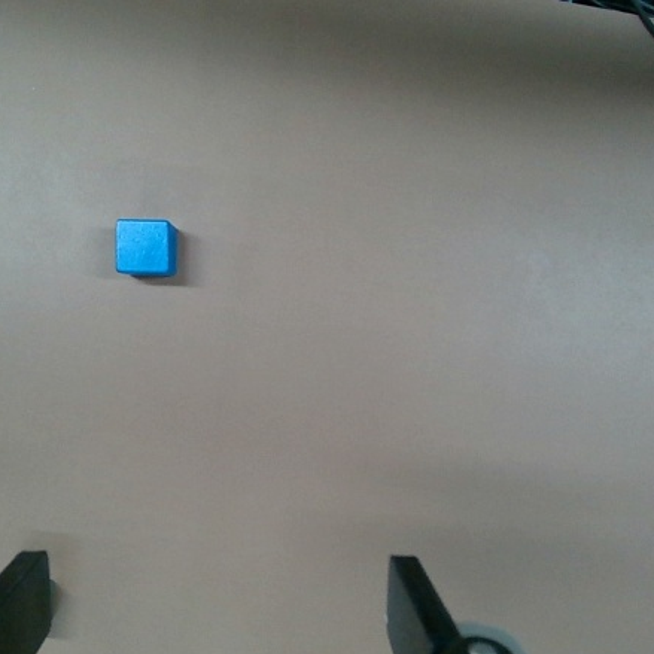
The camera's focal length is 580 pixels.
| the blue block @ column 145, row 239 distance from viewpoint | 533 mm |
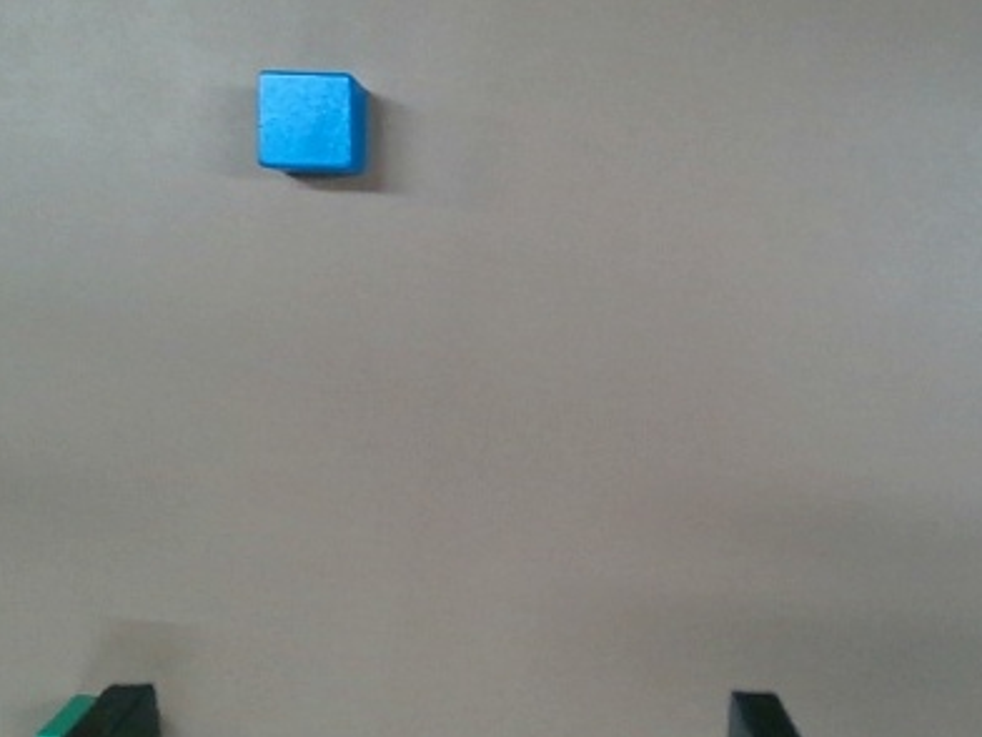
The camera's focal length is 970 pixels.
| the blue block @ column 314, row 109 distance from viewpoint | 501 mm |
